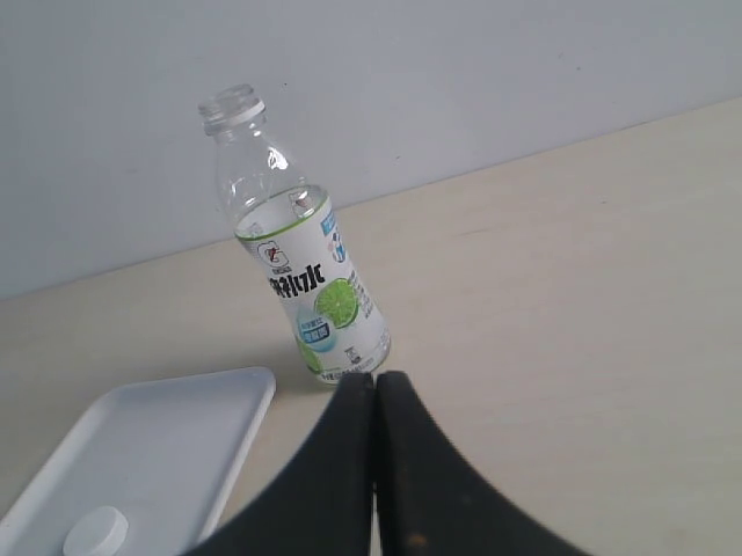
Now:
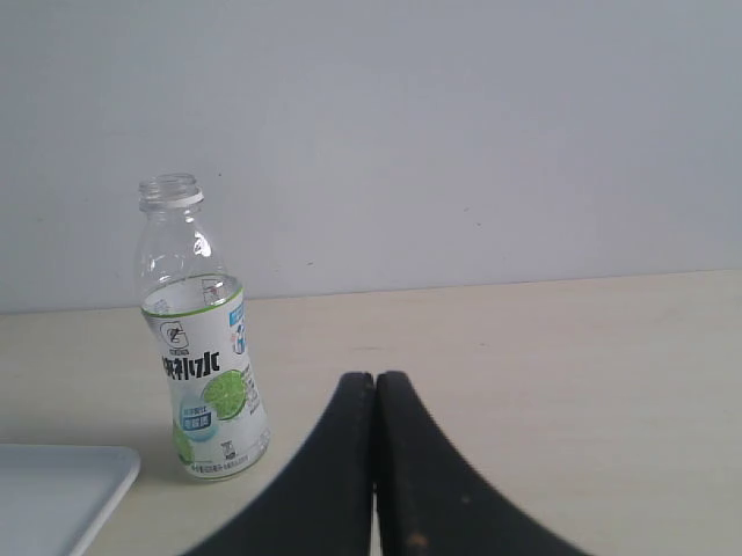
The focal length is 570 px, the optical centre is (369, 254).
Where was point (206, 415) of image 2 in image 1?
[323, 326]
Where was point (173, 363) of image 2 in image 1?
[279, 282]
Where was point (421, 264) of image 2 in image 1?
[514, 131]
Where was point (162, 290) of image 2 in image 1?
[252, 213]
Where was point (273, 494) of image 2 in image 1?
on the gripper
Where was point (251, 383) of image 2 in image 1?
[360, 288]
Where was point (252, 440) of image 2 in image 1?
[373, 343]
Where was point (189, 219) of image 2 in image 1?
[256, 133]
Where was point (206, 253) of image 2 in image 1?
[283, 165]
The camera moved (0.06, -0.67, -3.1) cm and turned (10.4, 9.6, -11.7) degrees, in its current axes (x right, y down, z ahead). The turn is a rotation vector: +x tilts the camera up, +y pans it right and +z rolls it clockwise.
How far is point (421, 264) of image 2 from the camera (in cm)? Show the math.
In image 1: (514, 131)
Lens distortion: small
Without the rotation = (514, 131) rotated by (-10.4, -9.6, 11.7) degrees = (425, 259)
Disparity in y = 259 - 264 = -5 px, too small to triangulate
Depth ≈ 71.3 cm
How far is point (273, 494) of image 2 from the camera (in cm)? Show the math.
In image 1: it moves with the camera, so can't triangulate
Depth ≈ 7.4 cm
